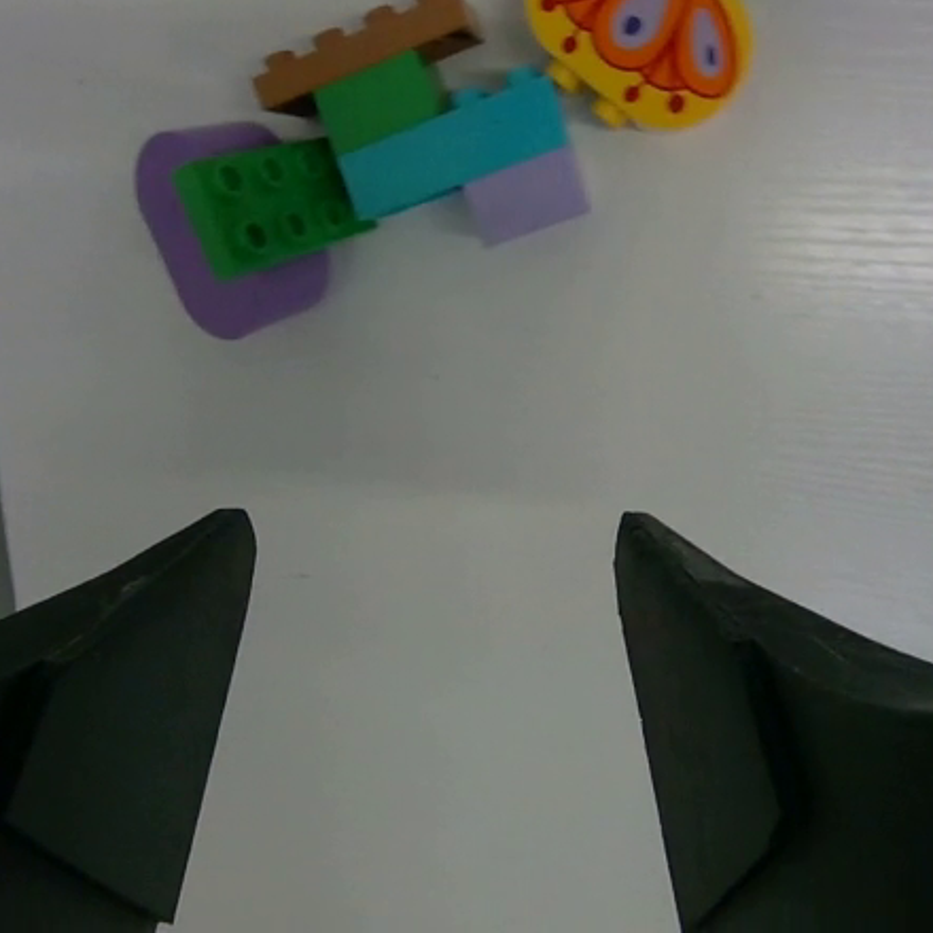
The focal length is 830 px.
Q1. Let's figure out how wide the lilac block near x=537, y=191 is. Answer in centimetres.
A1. roughly 2 centimetres

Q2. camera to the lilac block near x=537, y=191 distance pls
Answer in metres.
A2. roughly 0.23 metres

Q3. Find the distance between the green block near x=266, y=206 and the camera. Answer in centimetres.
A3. roughly 23 centimetres

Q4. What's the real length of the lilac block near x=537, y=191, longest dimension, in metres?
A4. roughly 0.03 metres

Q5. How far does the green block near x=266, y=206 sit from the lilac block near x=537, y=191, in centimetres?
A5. roughly 8 centimetres

